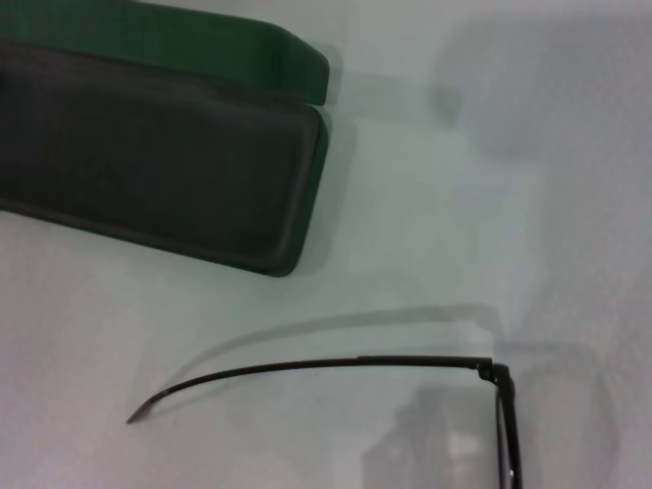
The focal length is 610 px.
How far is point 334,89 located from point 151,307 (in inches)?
4.12

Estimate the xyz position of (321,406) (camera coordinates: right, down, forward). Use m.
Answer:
(-0.004, 0.055, 0.213)

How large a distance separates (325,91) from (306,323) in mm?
84

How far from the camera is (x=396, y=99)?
8.78 inches

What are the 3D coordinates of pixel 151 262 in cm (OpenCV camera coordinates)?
(-6.7, 0.6, 23.0)

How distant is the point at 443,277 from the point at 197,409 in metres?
0.098

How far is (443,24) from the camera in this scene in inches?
8.82

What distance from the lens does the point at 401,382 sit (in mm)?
209

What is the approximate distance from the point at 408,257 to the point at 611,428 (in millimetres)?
84

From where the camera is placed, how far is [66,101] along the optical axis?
23.6 cm

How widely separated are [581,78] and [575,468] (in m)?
0.129

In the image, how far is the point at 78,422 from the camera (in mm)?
226

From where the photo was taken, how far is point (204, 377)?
0.221 metres

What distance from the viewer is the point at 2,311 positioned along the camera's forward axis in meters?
0.239

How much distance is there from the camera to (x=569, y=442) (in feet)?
0.651

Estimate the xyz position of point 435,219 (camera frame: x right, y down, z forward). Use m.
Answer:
(0.036, -0.009, 0.215)

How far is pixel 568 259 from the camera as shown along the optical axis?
0.206m
